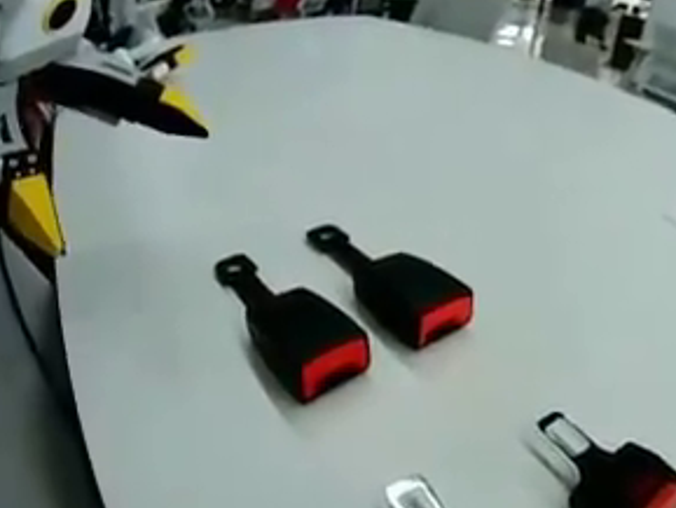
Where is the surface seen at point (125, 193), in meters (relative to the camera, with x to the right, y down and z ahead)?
(-0.238, -0.073, 0.516)

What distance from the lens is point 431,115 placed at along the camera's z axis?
2.332 ft

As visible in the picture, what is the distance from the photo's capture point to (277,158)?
572 millimetres

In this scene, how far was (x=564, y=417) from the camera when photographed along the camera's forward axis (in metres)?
0.254

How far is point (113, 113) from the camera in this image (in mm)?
310

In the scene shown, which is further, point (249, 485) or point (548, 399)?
point (548, 399)

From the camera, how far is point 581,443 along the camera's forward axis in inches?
9.29

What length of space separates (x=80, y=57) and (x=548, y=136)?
612 millimetres

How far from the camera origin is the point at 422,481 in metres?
0.228

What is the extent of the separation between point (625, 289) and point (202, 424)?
1.111 ft

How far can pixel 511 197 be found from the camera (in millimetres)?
490

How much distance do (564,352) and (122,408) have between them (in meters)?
0.289

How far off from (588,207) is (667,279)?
0.134 m

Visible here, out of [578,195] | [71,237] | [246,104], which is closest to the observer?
[71,237]

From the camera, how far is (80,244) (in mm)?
433

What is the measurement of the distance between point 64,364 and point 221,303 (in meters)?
0.128

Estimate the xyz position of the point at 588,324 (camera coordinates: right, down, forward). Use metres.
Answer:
(0.180, 0.048, 0.325)

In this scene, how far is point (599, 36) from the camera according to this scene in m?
4.439

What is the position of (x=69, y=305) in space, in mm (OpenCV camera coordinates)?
(-219, 31, 359)

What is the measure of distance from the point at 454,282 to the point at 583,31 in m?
5.552

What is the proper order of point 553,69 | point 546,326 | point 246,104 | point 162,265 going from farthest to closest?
1. point 553,69
2. point 246,104
3. point 162,265
4. point 546,326

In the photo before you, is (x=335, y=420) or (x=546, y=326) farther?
(x=546, y=326)
